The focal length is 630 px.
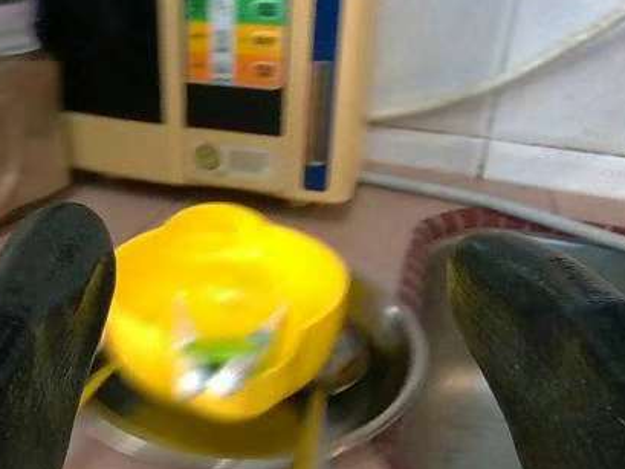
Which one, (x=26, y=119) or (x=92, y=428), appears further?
(x=26, y=119)

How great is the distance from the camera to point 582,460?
7.4cm

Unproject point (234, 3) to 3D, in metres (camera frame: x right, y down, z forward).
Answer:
(-0.049, -0.143, 0.376)

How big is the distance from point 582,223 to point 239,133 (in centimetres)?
26.5

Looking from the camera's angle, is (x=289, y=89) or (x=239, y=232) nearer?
(x=239, y=232)

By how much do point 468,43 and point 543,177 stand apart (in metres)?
0.132

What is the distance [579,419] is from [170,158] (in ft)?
1.257

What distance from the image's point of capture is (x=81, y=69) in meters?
0.414

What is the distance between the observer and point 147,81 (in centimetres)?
40.7

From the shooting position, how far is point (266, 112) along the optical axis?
0.401 metres

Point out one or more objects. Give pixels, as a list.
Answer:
- metal dish [384, 391]

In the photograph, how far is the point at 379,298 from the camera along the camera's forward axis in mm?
307

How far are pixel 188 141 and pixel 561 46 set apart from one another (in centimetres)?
30.2

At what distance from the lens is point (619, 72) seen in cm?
50.2

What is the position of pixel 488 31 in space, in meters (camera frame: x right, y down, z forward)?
(0.141, -0.164, 0.508)

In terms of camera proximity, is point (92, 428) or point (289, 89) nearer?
point (92, 428)

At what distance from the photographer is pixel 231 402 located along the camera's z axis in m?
0.207

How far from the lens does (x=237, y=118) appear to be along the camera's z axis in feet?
1.331
